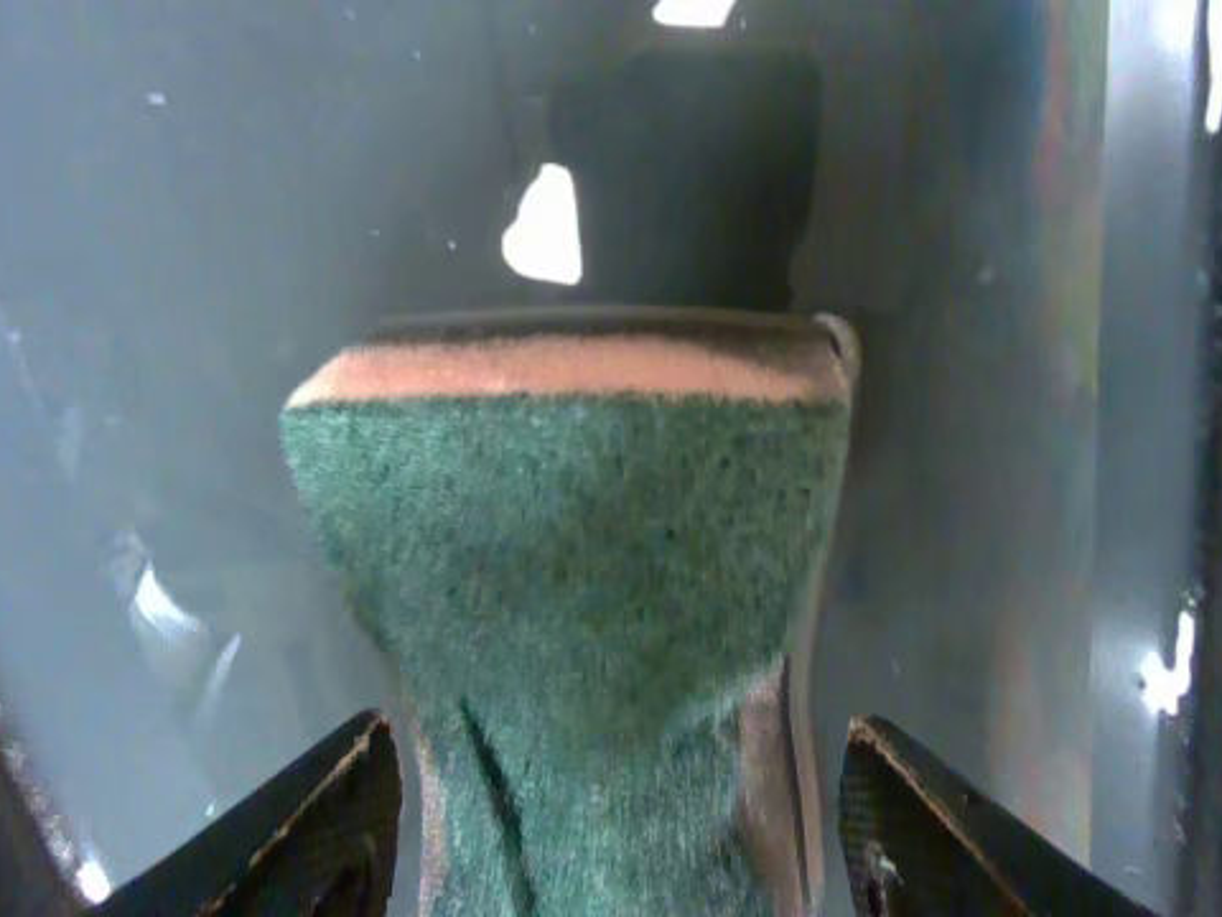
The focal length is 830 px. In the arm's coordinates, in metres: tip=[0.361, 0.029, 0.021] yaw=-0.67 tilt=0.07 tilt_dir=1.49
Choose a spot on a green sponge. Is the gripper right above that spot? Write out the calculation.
Green sponge: pixel (571, 587)
Spot straight below the gripper: (614, 758)
Gap right in the picture: about -0.003 m
Gap up in the picture: about 0.027 m
Picture right, in the arm's axes = (cos(yaw), sin(yaw)) = (cos(-0.67), sin(-0.67)) = (0.784, -0.621)
Picture up, in the arm's axes = (-sin(yaw), cos(yaw)) = (0.621, 0.784)
Move = gap right * picture right + gap up * picture up = -0.003 * (0.784, -0.621) + 0.027 * (0.621, 0.784) = (0.014, 0.023) m
Goal = tip + move = (0.361, 0.029) + (0.014, 0.023) = (0.375, 0.052) m
Length of the move = sqrt(0.014^2 + 0.023^2) = 0.027 m
Lined up (within 0.02 m)? 0.027 >= 0.02, so no
